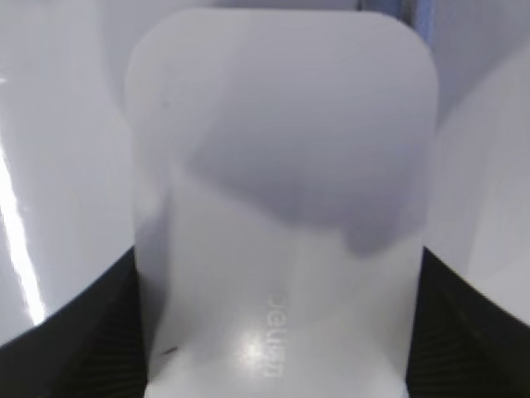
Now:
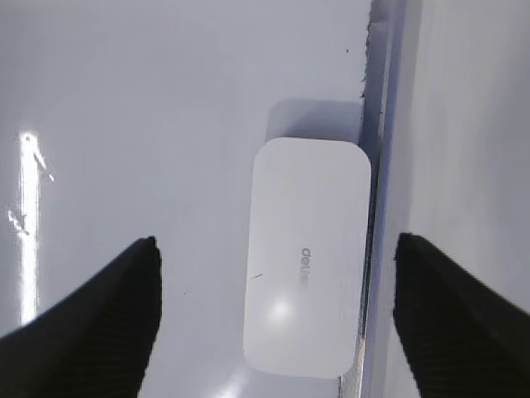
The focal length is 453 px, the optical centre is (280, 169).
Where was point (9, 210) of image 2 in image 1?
out of view
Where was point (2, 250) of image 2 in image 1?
out of view
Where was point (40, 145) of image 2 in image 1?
out of view
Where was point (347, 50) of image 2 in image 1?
out of view
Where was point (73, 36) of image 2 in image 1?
out of view
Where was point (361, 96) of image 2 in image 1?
out of view
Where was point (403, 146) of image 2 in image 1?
[454, 4]
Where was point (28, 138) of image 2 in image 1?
out of view
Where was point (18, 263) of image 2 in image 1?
out of view
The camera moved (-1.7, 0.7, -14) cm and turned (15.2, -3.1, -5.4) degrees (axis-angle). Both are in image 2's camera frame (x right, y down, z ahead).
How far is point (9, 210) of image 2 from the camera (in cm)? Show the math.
Same point in image 1: out of view, so can't triangulate
Depth by eye ≈ 27.4 cm
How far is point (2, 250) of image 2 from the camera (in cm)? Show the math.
Same point in image 1: out of view, so can't triangulate
Depth by eye ≈ 27.8 cm
